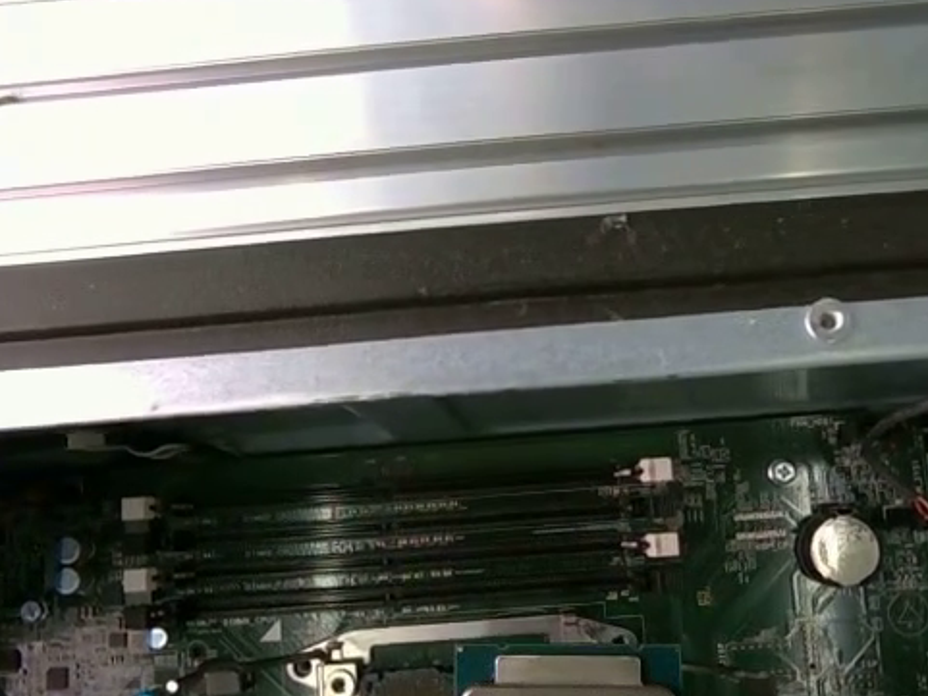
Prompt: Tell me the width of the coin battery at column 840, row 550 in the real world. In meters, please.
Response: 0.023m

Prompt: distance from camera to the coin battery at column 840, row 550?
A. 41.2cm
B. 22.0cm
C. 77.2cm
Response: B

